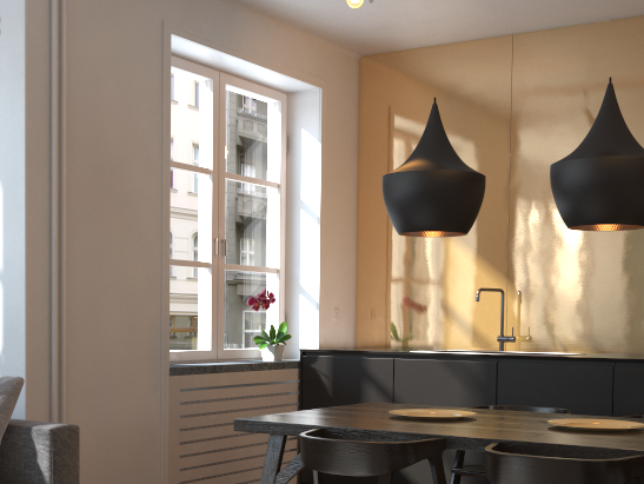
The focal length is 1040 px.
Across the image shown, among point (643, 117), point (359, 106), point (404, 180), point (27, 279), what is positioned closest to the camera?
point (404, 180)

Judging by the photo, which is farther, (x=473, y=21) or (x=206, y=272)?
(x=206, y=272)

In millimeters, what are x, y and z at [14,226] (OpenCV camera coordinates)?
(-1337, -64, 4553)

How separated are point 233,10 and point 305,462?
314 cm

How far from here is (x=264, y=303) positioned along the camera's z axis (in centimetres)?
606

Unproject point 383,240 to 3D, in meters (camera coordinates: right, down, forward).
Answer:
(0.40, 0.00, 6.82)

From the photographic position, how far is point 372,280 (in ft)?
22.5

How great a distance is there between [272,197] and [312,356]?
892 inches

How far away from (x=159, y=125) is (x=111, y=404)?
1.42 m

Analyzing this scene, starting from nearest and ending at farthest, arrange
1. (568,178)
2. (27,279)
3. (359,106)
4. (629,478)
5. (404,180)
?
1. (629,478)
2. (568,178)
3. (404,180)
4. (27,279)
5. (359,106)

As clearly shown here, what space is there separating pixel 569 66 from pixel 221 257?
7.57ft

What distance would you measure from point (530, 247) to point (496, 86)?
1008mm

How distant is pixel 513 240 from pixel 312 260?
124 cm

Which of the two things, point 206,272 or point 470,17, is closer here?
point 470,17

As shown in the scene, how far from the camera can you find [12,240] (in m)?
4.55

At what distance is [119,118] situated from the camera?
5.05 meters

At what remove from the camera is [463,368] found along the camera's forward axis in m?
5.70

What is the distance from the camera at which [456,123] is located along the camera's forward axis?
21.7 feet

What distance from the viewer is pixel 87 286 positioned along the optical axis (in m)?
4.81

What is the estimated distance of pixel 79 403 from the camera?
473 centimetres

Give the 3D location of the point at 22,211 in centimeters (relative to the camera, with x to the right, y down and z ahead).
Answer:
(-129, -13, 453)

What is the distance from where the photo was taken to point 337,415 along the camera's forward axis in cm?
418

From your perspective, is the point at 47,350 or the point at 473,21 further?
the point at 473,21
